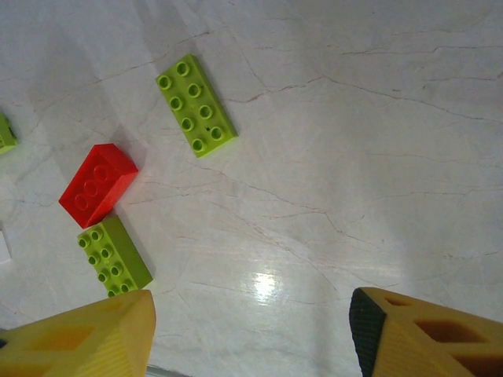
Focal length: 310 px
The red lego seen at x=107, y=172 is located 17.7 cm from the end effector's fingertips.
Along its own axes, the gripper should go toward the lime brick seen at x=184, y=84 by 4.5 cm to the left and 4.5 cm up.
In the gripper's forward direction, the gap from the tips to the lime brick seen at x=184, y=84 measures 14.8 cm.
